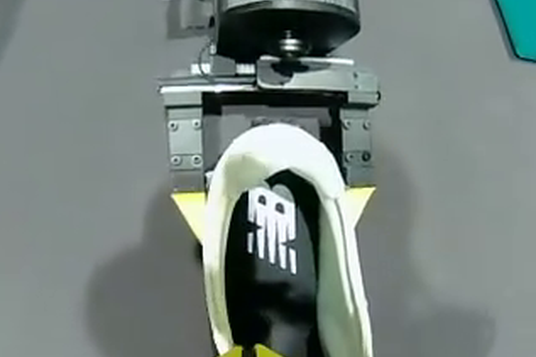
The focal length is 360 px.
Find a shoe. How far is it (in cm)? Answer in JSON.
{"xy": [284, 290], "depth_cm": 21.5}
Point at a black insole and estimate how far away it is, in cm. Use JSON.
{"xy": [273, 239], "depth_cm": 20.9}
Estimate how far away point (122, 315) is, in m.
0.250
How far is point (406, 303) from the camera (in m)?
0.256
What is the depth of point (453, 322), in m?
0.257
